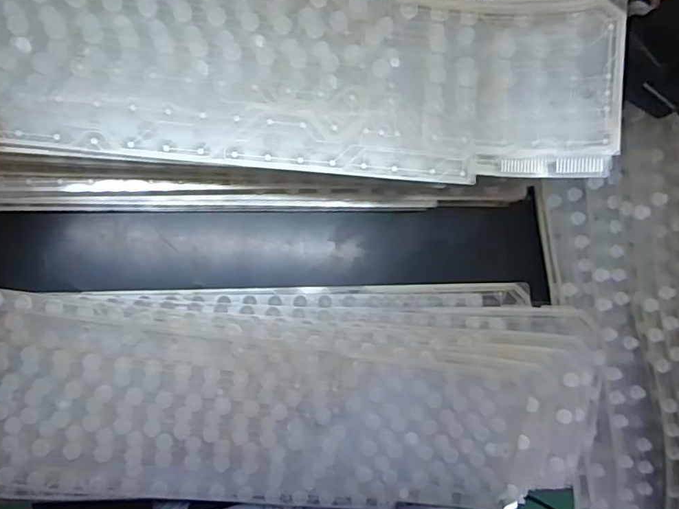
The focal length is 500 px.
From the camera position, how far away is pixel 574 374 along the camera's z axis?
15.36 inches

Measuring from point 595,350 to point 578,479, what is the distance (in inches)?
4.56

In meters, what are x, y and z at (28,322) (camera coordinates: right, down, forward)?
(-0.196, 0.043, 0.291)

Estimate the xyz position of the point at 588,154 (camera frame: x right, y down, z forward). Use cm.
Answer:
(14.6, -5.8, 32.1)

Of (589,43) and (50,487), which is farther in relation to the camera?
(589,43)

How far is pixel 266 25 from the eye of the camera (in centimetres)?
29.5

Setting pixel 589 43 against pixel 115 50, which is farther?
pixel 589 43

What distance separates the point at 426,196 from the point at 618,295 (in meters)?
0.181

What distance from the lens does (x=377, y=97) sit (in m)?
0.306

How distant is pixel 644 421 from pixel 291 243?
0.325 m

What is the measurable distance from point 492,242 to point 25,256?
362 millimetres

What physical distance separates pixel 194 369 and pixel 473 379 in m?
0.197

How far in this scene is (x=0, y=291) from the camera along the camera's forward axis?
0.295 metres

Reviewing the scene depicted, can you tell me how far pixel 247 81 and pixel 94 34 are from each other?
0.087m

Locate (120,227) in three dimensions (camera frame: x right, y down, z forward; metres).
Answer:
(-0.160, -0.020, 0.348)

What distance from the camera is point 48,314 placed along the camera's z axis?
293 millimetres

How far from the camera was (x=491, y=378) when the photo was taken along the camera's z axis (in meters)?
0.366

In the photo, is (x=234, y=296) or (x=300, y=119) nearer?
(x=300, y=119)

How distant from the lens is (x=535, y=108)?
0.325 metres

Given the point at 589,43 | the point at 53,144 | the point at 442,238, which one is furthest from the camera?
the point at 442,238

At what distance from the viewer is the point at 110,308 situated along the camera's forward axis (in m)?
0.307

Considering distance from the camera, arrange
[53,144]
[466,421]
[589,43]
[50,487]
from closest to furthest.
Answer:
[53,144], [50,487], [589,43], [466,421]

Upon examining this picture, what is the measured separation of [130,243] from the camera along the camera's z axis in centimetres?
35.0
